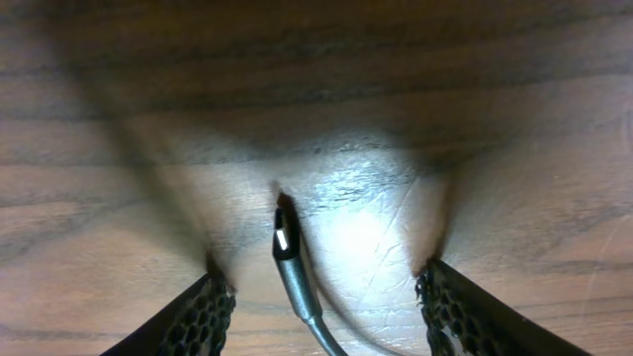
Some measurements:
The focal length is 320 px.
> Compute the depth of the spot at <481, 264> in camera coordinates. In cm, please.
9.5 cm
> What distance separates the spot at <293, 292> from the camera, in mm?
87 mm
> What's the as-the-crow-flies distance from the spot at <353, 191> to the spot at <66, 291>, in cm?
9.4 cm
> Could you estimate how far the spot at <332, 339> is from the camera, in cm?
10.9 cm
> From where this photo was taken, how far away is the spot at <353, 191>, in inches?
2.9 in
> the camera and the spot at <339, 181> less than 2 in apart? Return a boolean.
false
